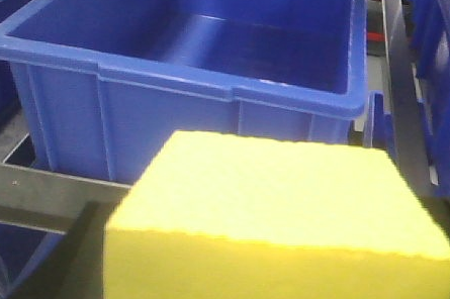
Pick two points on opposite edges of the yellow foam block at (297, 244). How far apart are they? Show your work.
Actual size ~ 5.4 cm
Edge pixels: (105, 244), (449, 244)
Apparent size = 449 - 105 = 344 px
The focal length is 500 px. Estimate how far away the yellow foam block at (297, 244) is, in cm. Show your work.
Distance = focal length * actual size / apparent size = 500 * 5.4 / 344 = 7.8 cm
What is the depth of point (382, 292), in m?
0.08
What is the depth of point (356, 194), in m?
0.09
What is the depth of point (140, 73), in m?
0.42
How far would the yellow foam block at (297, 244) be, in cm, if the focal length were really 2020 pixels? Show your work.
Distance = focal length * actual size / apparent size = 2020 * 5.4 / 344 = 31.7 cm
